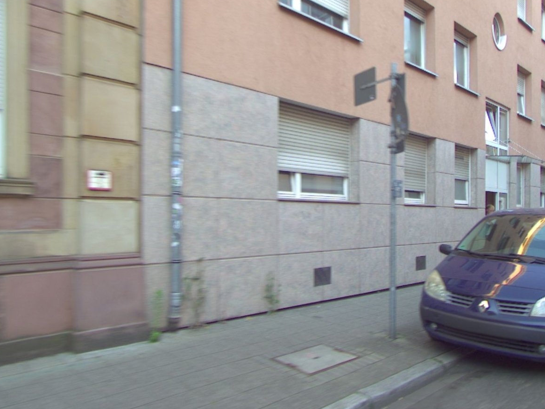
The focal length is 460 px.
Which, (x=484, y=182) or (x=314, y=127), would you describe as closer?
(x=314, y=127)

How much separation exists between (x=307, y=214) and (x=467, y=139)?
235 inches

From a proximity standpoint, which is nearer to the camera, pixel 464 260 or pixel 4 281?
pixel 4 281

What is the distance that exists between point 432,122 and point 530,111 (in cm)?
674

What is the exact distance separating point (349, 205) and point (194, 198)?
3.11m

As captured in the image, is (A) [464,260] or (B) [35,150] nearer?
(B) [35,150]

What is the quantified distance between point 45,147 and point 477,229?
517cm

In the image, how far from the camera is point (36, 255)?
4445 mm

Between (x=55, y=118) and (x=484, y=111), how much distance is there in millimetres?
12768

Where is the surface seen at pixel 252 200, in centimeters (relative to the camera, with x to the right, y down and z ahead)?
(-27, -5, 633)

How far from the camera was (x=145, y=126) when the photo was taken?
17.3ft

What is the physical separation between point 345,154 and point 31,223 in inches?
206

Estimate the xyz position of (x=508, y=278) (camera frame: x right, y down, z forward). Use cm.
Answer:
(236, 71, 462)

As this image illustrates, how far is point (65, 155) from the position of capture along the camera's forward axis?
472cm

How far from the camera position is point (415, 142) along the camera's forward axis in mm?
9815

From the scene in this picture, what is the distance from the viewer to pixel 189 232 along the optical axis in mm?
5624

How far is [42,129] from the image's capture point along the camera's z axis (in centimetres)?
459

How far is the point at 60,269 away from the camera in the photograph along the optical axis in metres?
4.57

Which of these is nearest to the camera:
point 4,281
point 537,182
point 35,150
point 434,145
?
point 4,281

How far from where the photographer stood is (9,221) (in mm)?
4381

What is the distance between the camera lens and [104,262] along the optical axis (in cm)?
479

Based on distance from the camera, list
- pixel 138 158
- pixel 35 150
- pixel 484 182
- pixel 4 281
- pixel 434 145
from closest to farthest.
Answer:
pixel 4 281 < pixel 35 150 < pixel 138 158 < pixel 434 145 < pixel 484 182

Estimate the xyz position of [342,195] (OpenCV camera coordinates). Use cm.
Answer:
(123, -16, 815)
